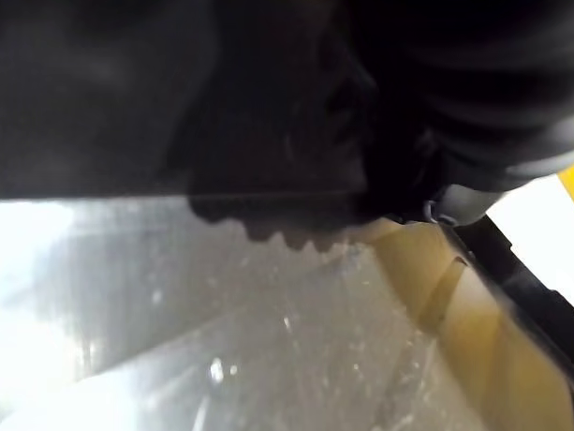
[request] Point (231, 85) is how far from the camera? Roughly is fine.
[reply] The distance from the camera to point (231, 85) is 9 centimetres.
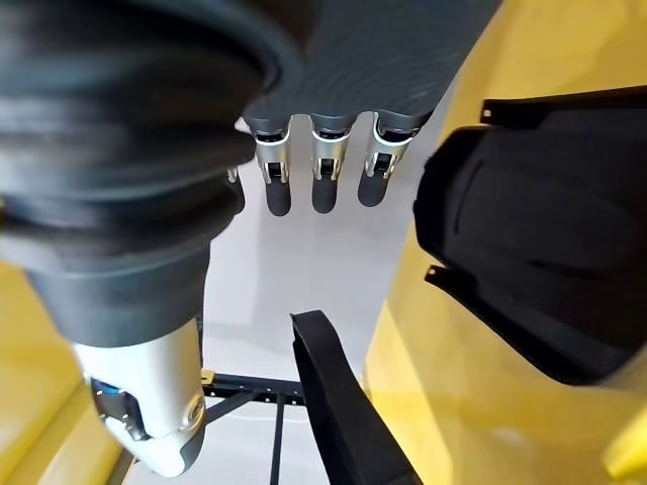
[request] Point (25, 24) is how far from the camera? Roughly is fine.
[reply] The distance from the camera to point (25, 24) is 4 centimetres.
